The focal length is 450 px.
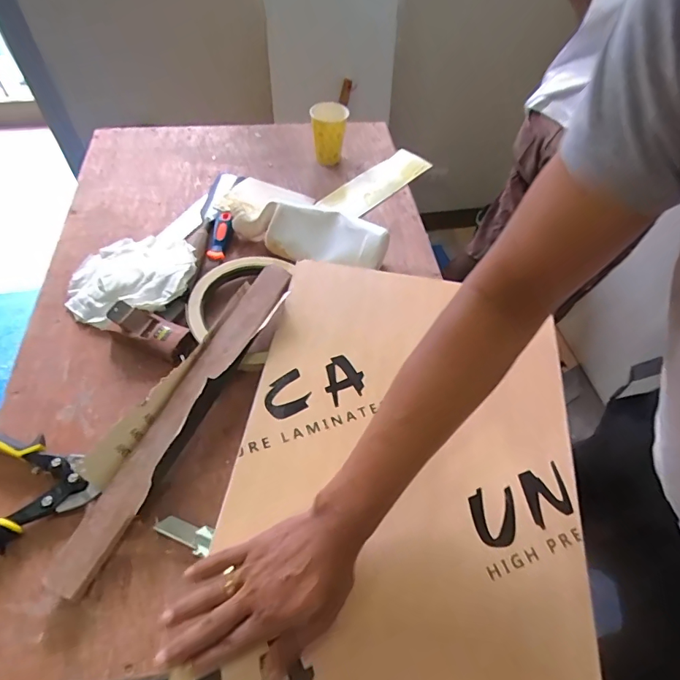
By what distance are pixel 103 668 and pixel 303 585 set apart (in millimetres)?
202

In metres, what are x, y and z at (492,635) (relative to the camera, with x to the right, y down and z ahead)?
(0.140, 0.271, 0.409)

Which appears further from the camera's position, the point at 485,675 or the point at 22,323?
the point at 22,323

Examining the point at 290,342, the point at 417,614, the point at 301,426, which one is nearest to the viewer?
the point at 417,614

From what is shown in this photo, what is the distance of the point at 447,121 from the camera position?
1.473 metres

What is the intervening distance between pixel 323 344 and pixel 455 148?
1.286 metres

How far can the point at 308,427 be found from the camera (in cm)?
50.5

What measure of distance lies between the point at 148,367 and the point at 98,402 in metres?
0.072

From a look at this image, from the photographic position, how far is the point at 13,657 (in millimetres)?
399

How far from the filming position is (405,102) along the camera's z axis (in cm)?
131.3

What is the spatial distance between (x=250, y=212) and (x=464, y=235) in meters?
1.293

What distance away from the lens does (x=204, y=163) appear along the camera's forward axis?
859 mm

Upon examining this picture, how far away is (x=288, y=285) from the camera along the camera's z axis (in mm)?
620

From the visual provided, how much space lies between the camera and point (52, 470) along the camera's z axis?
1.572ft

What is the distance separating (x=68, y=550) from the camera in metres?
0.426

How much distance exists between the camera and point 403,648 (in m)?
0.397

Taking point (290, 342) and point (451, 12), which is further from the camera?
point (451, 12)

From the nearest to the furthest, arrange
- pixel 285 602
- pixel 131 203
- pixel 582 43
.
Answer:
pixel 285 602 < pixel 582 43 < pixel 131 203

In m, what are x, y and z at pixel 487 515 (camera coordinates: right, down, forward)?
(0.153, 0.182, 0.463)

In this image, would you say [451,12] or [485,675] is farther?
[451,12]

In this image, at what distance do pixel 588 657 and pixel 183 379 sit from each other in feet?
1.594

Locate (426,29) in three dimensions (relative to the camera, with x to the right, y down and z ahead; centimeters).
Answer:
(23.0, -82.8, 118.8)

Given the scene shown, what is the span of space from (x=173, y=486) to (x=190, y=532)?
2.34 inches
